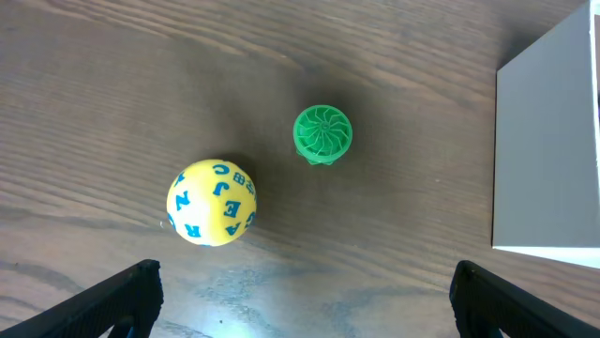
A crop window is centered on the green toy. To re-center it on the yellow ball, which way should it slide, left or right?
left

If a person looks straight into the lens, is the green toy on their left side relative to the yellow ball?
yes

